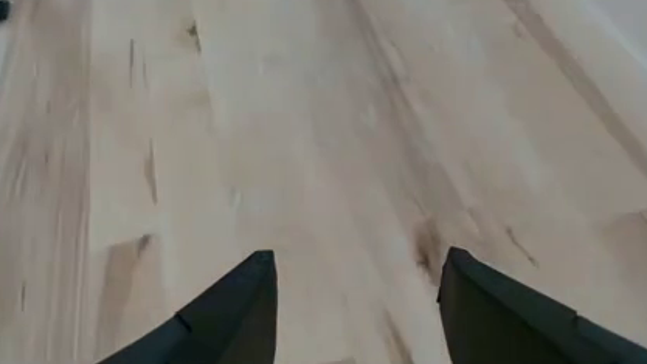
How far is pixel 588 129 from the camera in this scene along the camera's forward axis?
0.953 ft

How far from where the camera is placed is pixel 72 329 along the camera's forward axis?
0.883 feet

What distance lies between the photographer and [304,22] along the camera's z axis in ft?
1.260

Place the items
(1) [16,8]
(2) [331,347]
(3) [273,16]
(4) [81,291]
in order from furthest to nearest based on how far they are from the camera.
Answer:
1. (1) [16,8]
2. (3) [273,16]
3. (4) [81,291]
4. (2) [331,347]

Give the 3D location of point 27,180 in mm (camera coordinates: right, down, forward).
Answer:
(-201, -1, 336)

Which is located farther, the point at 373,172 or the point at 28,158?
the point at 28,158

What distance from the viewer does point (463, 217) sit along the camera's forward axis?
0.271 metres

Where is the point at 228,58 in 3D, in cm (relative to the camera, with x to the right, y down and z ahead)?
(-7.1, -9.2, 37.5)

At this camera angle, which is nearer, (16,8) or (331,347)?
(331,347)

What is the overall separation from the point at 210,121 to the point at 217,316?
0.925ft

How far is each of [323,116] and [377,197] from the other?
7.2 centimetres

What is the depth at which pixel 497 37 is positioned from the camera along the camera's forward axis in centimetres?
34.3

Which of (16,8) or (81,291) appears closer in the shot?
(81,291)

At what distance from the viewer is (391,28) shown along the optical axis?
0.364 metres

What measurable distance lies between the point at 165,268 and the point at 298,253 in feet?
0.252

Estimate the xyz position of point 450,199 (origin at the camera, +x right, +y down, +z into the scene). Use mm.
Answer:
(70, 9, 279)

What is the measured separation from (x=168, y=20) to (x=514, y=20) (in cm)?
26.8

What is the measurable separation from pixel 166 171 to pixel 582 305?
9.72 inches

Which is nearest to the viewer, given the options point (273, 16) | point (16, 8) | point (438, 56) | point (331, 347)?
point (331, 347)

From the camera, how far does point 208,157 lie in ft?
1.059

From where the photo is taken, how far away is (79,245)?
0.983 ft

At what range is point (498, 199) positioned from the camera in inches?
10.80

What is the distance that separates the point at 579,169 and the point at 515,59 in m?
0.091
